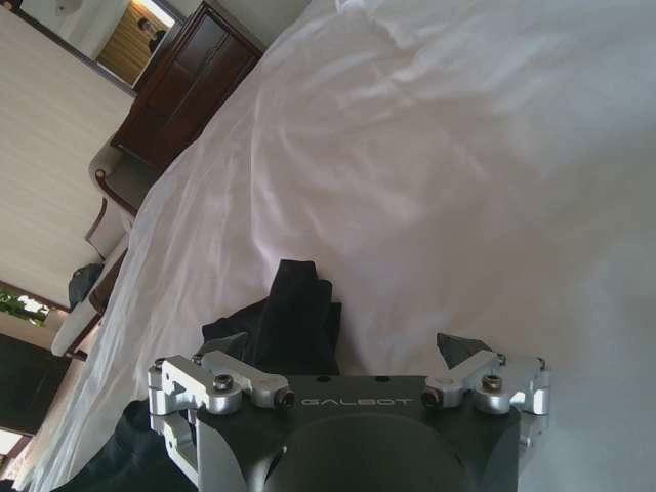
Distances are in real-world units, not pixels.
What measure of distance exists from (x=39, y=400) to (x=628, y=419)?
205.66 inches

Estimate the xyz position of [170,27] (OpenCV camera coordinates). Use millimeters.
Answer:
(-1068, -1554, 2771)

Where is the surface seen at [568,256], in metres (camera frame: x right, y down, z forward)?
(0.120, 0.004, 0.195)

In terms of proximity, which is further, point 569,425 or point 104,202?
point 104,202

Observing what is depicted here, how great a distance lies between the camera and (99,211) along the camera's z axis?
3499mm

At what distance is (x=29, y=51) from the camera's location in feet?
9.127

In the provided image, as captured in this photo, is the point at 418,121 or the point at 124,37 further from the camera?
the point at 124,37

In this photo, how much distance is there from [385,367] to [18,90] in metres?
3.704

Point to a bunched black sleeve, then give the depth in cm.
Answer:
(296, 308), 31.4 cm

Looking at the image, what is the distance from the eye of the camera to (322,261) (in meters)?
0.370

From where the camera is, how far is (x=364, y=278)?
0.318 meters

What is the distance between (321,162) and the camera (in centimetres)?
46.8

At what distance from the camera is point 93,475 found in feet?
1.515

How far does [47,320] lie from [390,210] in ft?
17.770

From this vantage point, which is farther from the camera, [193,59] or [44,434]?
[44,434]

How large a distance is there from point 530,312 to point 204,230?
1.889 ft

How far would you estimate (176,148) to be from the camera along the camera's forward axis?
285.2 cm

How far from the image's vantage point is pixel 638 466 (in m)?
0.140

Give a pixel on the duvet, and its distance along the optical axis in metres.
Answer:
(461,153), 0.298 metres
